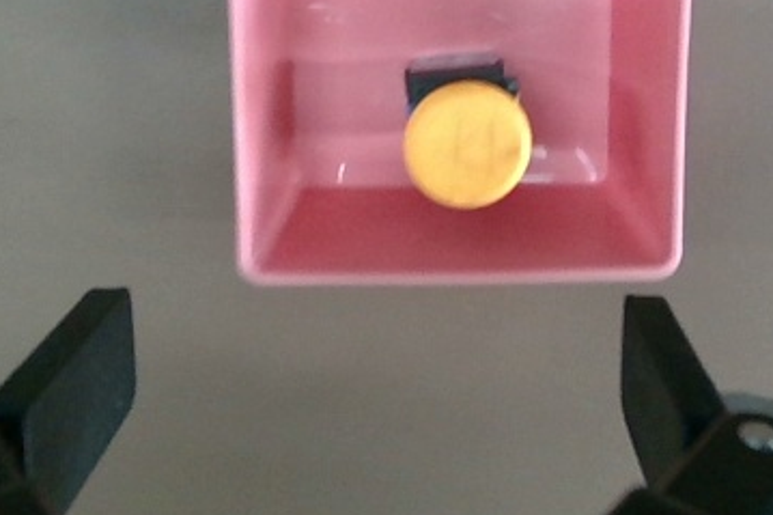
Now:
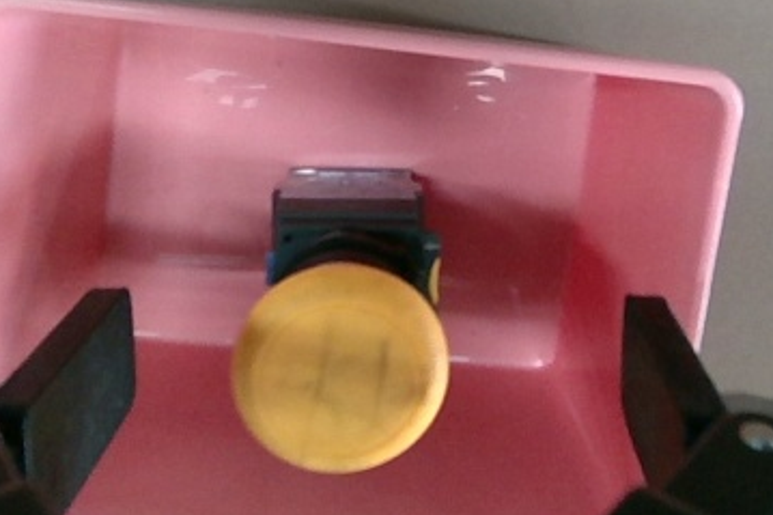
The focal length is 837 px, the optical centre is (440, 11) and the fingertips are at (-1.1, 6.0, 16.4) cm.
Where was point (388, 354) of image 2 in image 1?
[494, 129]
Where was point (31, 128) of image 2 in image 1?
[263, 36]
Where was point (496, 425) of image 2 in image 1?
[570, 212]
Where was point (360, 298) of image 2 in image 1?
[474, 97]
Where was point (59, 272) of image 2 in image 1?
[279, 134]
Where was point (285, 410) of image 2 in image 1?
[439, 170]
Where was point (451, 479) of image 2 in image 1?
[544, 239]
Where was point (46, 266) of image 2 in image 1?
[273, 127]
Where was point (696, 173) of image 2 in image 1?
[669, 18]
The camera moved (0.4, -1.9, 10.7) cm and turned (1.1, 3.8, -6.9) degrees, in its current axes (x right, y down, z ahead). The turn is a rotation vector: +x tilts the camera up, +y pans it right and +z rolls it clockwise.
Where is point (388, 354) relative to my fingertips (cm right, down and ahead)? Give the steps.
In image 1: (494, 129)
Lens distortion: small
Without the rotation = (494, 129) rotated by (-1.1, -3.8, 6.9) degrees = (423, 148)
Parallax in y = 148 - 354 = -206 px
Pixels from centre = 148 - 11 = 137 px
Depth = (focal length * move down - pixels from centre * move ahead) / parallax = (837 * (-1.9) - 137 * 10.7) / (-206) = (-1590.3 - 1465.9) / (-206) = -3056.2 / (-206) = 14.8 cm
Right of the camera = (x - centre x) * depth / focal length = (388 - 440) * 14.8 / 837 = -0.9 cm
Down from the camera = (y - centre y) * depth / focal length = (354 - 11) * 14.8 / 837 = 6.1 cm
From the fingertips = (right, down, depth) - fingertips = (-0.9, 6.1, 14.8) - (-1.1, 6.0, 16.4) = (0.2, 0.1, -1.6) cm
If I closed now, would that point be between the fingertips? yes
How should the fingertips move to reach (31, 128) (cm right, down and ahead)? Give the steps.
In image 1: (263, 36)
Lens distortion: small
Without the rotation = (263, 36) rotated by (-1.1, -3.8, 6.9) degrees = (201, 27)
Parallax in x = 201 - 31 = 170 px
Pixels from centre = 201 - 440 = -239 px
Depth = (focal length * move right - pixels from centre * move ahead) / parallax = (837 * 0.4 - (-239) * 10.7) / 170 = (334.8 - (-2557.3)) / 170 = 2892.1 / 170 = 17.0 cm
Right of the camera = (x - centre x) * depth / focal length = (31 - 440) * 17.0 / 837 = -8.3 cm
Down from the camera = (y - centre y) * depth / focal length = (128 - 11) * 17.0 / 837 = 2.4 cm
From the fingertips = (right, down, depth) - fingertips = (-8.3, 2.4, 17.0) - (-1.1, 6.0, 16.4) = (-7.2, -3.6, 0.6) cm
If I closed now, would that point be between the fingertips? no
